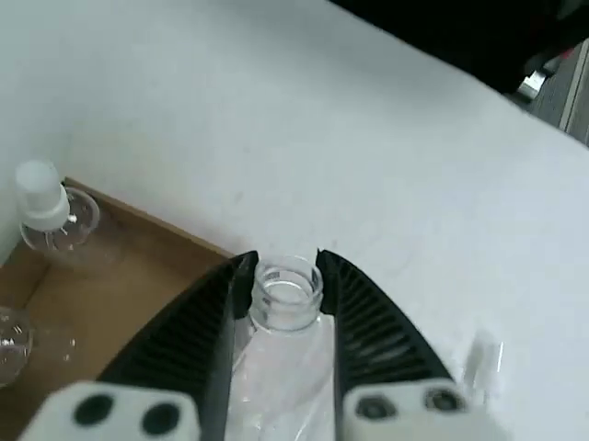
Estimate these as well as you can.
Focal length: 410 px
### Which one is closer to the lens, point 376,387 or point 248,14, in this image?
Point 376,387, it seems.

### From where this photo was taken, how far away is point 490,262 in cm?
Close to 38.5 cm.

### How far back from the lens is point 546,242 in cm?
The depth is 40.5 cm.

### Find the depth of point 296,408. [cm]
Roughly 32.6 cm from the viewpoint.

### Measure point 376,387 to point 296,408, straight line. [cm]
They're about 26.6 cm apart.

